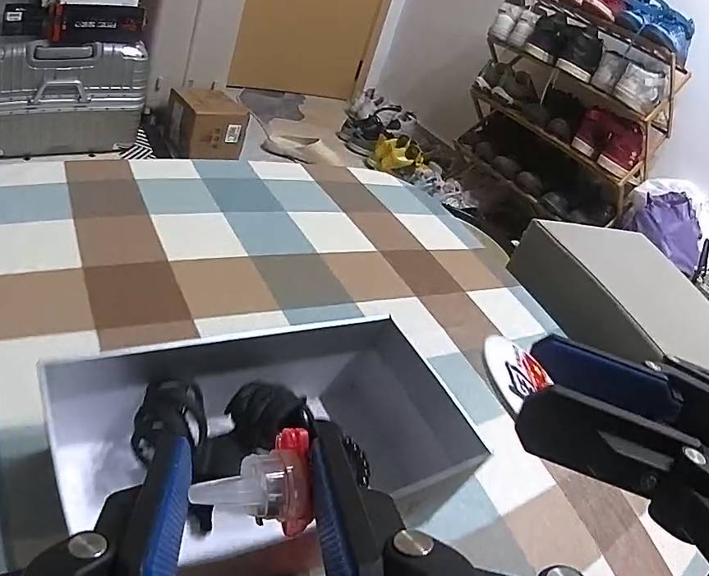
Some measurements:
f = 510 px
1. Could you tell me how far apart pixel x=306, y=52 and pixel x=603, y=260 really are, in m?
Approx. 2.022 m
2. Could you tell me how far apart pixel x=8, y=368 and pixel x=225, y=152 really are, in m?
Approx. 1.296 m
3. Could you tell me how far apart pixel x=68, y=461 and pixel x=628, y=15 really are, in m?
Approx. 1.578 m
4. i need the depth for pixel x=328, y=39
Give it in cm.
Approx. 219.3 cm
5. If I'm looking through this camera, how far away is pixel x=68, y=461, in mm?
Approx. 199 mm
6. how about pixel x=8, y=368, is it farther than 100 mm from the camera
Yes
